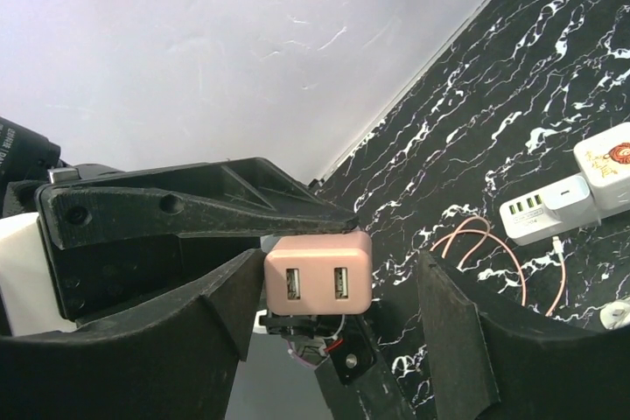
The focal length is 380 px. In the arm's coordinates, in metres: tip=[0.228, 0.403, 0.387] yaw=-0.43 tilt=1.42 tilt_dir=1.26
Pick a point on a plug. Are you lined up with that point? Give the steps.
Plug: pixel (317, 264)
Where the gripper would land if lowered vertically: (337, 258)
Error right in the image: about -0.001 m
Error up in the image: about -0.005 m
Image right, in the arm's axes = (cos(yaw), sin(yaw)) = (cos(-0.43), sin(-0.43)) = (0.909, -0.417)
Image up, in the arm's axes = (-sin(yaw), cos(yaw)) = (0.417, 0.909)
Move = error right * image right + error up * image up = -0.001 * (0.909, -0.417) + (-0.005) * (0.417, 0.909) = (-0.003, -0.004) m
Goal = tip + move = (0.228, 0.403) + (-0.003, -0.004) = (0.225, 0.399) m
Distance to move = sqrt((-0.003)^2 + (-0.004)^2) = 0.005 m
Lined up (within 0.02 m)? 0.005 < 0.02, so yes
